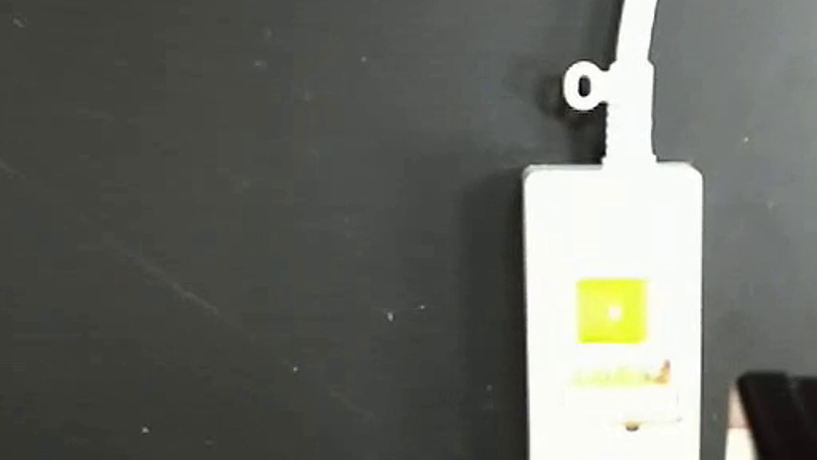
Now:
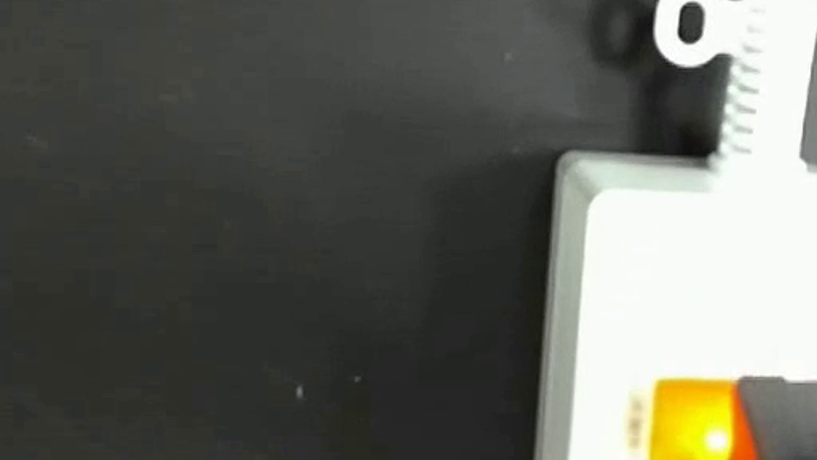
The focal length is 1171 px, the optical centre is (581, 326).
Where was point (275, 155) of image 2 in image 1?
[369, 180]
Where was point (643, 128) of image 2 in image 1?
[573, 150]
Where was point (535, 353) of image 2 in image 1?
[524, 286]
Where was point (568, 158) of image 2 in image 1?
[528, 169]
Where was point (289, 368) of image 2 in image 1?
[383, 302]
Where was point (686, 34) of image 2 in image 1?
[582, 92]
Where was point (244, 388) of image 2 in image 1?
[359, 316]
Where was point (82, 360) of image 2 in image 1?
[269, 303]
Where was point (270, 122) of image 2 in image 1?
[365, 162]
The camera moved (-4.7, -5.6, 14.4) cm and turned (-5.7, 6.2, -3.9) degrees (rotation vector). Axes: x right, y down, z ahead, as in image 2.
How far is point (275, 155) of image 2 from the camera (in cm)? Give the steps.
Match in image 1: (369, 180)
Lens distortion: small
Without the rotation = (369, 180) rotated by (5.7, -6.2, 3.9) degrees = (245, 35)
Disparity in y = 35 − 155 = -120 px
Pixels from centre = 35 − 326 = -291 px
Depth = (focal length × move down − pixels from centre × move ahead) ÷ disparity = (1171 × (-5.6) − (-291) × 14.4) ÷ (-120) = (-6557.6 − (-4190.4)) ÷ (-120) = -2367.2 ÷ (-120) = 19.7 cm
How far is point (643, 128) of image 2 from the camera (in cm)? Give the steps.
Match in image 1: (573, 150)
Lens distortion: small
Without the rotation = (573, 150) rotated by (5.7, -6.2, 3.9) degrees = (461, 23)
Disparity in x = 461 − 643 = -182 px
Pixels from centre = 461 − 581 = -120 px
Depth = (focal length × move right − pixels from centre × move ahead) ÷ disparity = (1171 × (-4.7) − (-120) × 14.4) ÷ (-182) = (-5503.7 − (-1728)) ÷ (-182) = -3775.7 ÷ (-182) = 20.7 cm
